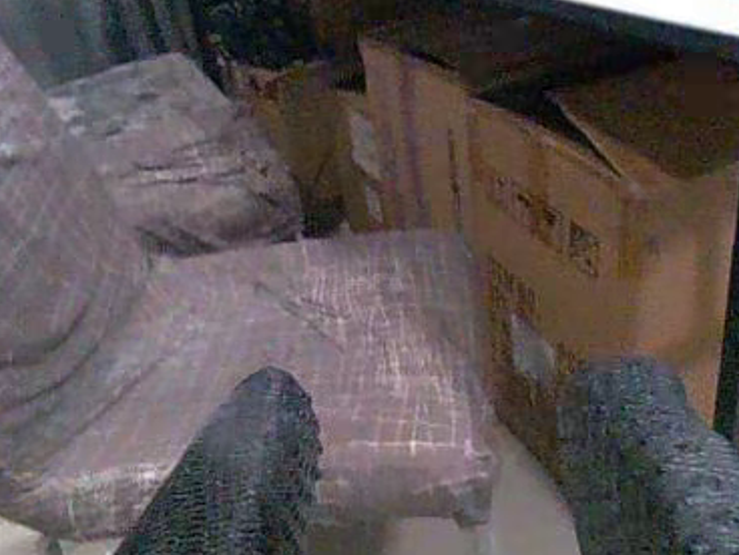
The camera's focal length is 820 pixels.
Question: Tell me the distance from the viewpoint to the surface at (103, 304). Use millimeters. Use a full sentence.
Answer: The distance between the lens and the surface at (103, 304) is 842 mm.

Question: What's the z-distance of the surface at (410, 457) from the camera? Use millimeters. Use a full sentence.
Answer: The surface at (410, 457) appears at a camera distance of 642 mm.

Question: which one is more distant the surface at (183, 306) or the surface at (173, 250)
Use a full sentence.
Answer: Measured from the camera, the farther of the surface at (183, 306) and the surface at (173, 250) is the surface at (173, 250).

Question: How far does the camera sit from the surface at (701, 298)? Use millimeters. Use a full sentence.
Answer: Judging by eye, the surface at (701, 298) is 839 mm from the camera.

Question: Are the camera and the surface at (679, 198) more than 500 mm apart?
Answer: yes

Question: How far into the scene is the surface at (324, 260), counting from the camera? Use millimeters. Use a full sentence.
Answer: The estimated depth of the surface at (324, 260) from the camera is 898 mm.

